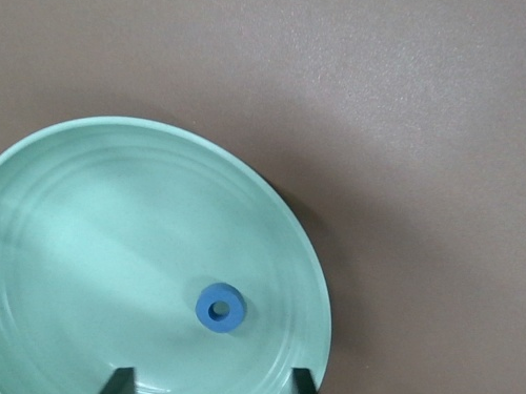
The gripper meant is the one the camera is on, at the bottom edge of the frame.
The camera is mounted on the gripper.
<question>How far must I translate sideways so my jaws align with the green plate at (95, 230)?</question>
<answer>left 0.066 meters</answer>
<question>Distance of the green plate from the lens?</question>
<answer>0.218 meters</answer>
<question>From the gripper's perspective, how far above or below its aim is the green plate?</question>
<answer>up 0.058 meters</answer>
